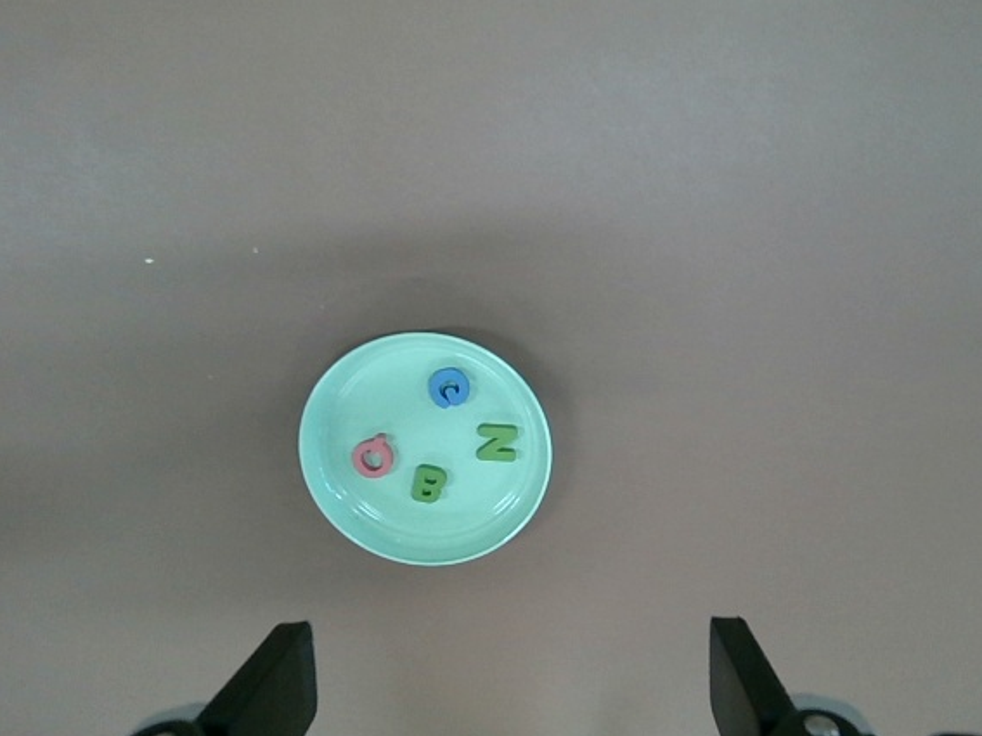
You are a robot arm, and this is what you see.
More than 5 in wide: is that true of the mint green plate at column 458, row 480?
Yes.

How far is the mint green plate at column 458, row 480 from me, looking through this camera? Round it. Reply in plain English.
The camera is separated from the mint green plate at column 458, row 480 by 22 in.

